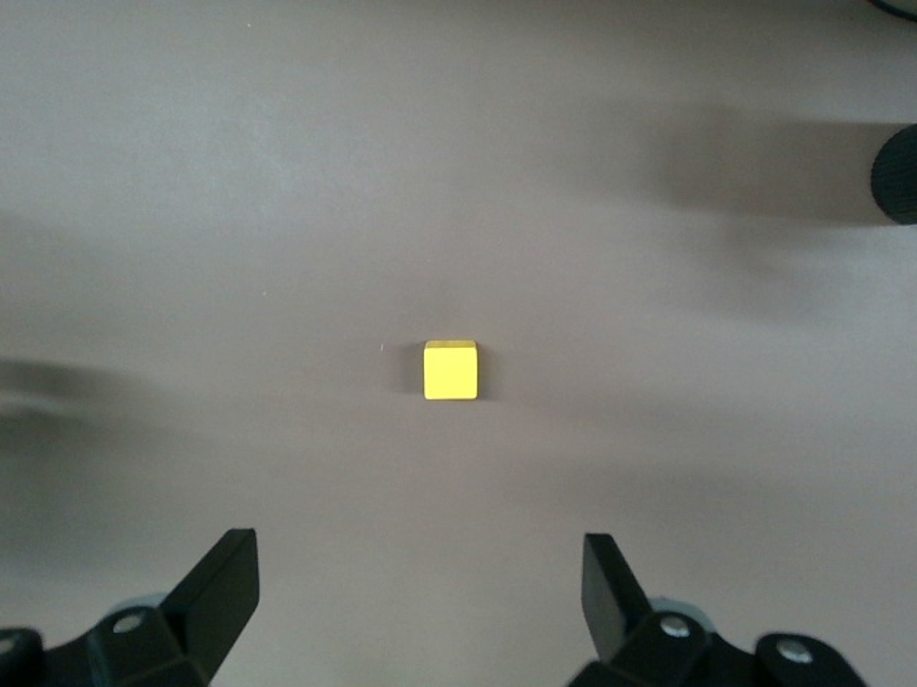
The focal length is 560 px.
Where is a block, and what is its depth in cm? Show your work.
Location: (450, 372)
Edges: (451, 341), (451, 400)
Apparent size = 400 - 341 = 59 px
Real size ~ 5.6 cm
Depth = focal length * real size / apparent size = 560 * 5.6 / 59 = 53.2 cm
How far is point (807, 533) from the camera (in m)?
0.598
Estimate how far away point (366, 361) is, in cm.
57.4
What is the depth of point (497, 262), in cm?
55.6
